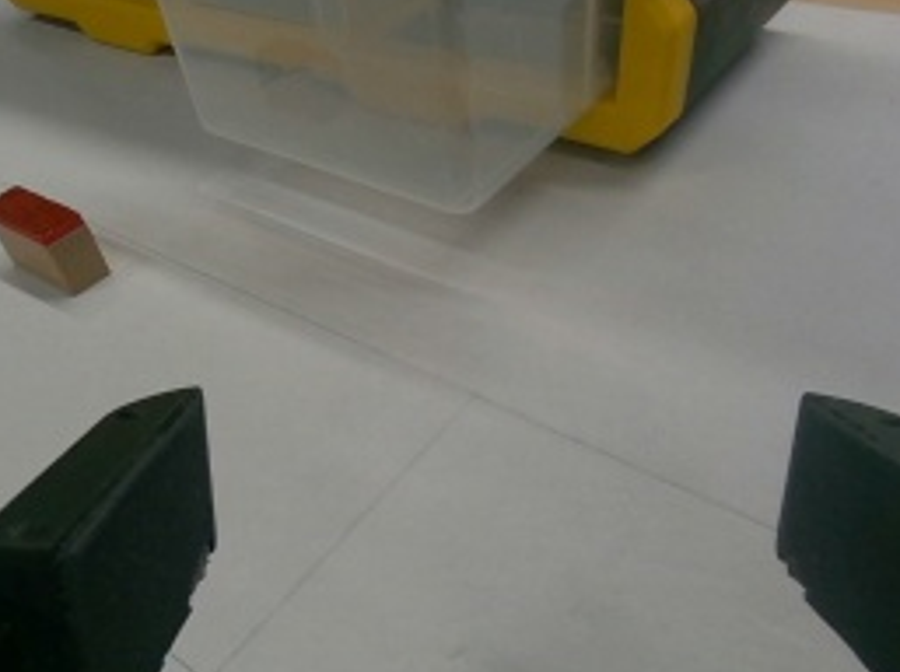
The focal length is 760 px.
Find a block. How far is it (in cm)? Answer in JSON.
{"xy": [43, 232], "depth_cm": 22.8}
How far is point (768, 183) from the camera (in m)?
0.25
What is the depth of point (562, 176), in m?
0.27
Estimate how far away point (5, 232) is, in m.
0.24
